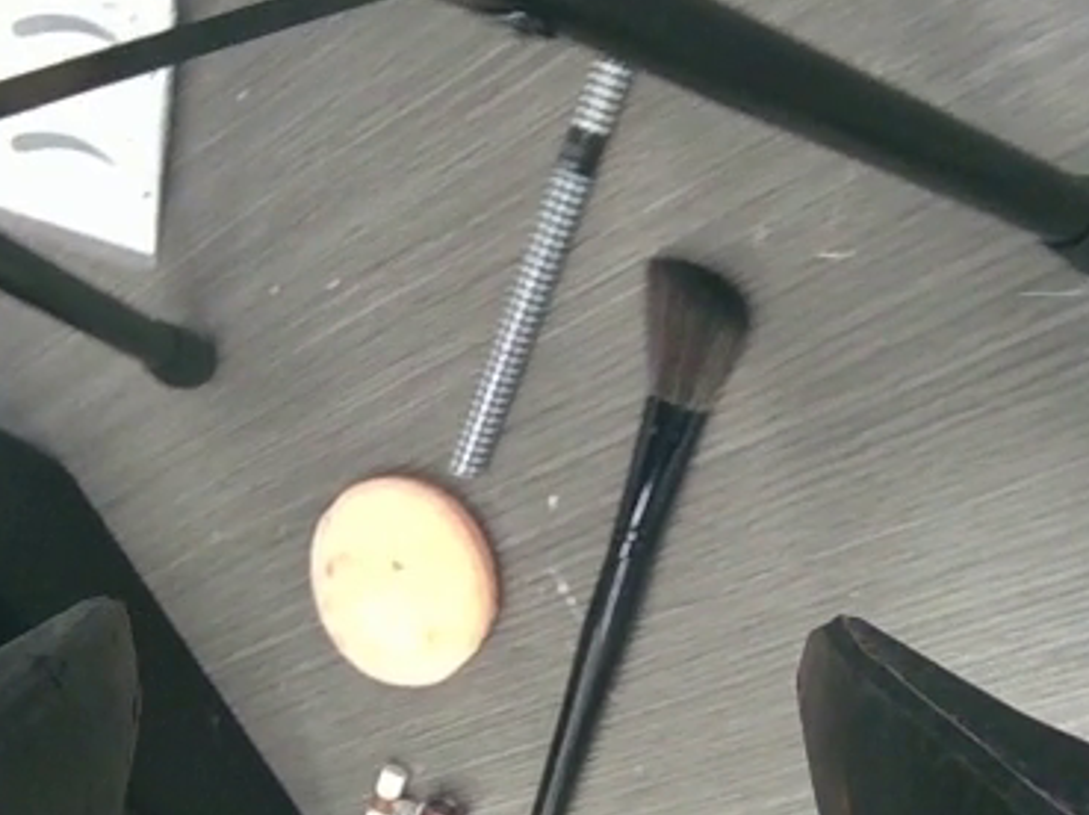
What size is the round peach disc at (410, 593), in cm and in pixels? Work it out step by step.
Actual size: about 5.8 cm
Edges: (356, 485), (450, 672)
Size in pixels = sqrt((450 - 356)^2 + (672 - 485)^2) = 209 px
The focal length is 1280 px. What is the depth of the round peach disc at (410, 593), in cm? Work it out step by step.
Depth = focal length * actual size / size in pixels = 1280 * 5.8 / 209 = 35.5 cm
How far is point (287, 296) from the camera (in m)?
0.375
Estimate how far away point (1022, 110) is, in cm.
26.8
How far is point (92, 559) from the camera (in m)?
0.419
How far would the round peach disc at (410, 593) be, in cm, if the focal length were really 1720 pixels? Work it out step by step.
Depth = focal length * actual size / size in pixels = 1720 * 5.8 / 209 = 47.7 cm
